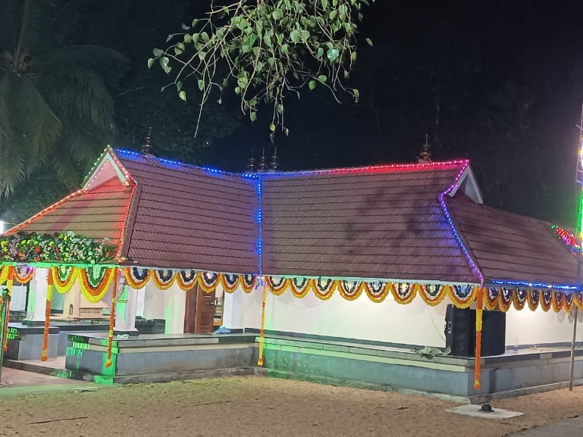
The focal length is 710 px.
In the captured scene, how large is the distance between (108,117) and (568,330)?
17305mm

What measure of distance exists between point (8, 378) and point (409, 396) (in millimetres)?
8532

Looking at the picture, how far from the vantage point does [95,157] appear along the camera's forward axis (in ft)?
85.7

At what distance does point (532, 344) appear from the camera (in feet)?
64.1

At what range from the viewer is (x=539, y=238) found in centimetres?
1917

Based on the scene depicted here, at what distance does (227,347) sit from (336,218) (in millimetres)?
4171

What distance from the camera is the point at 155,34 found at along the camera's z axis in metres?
32.2

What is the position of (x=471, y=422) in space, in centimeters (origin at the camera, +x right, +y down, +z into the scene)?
(322, 363, 1262)

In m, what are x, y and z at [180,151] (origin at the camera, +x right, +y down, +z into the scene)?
(-4.81, -2.92, 31.09)

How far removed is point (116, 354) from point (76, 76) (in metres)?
13.8

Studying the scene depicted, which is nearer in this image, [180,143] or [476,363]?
[476,363]

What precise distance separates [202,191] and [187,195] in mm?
583

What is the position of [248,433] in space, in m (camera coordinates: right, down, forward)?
(-0.65, 3.25, 10.80)

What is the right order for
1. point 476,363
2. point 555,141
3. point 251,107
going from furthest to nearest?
1. point 555,141
2. point 476,363
3. point 251,107

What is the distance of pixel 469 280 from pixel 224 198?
7258mm

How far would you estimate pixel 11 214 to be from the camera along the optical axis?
30869mm

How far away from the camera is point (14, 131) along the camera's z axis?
81.2 ft

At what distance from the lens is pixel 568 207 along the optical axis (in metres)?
42.4

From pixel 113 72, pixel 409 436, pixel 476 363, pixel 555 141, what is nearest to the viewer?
pixel 409 436

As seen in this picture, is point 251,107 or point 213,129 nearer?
point 251,107

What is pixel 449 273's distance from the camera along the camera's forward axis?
1469 centimetres

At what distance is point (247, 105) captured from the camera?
5.73 meters

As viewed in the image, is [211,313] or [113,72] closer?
[211,313]
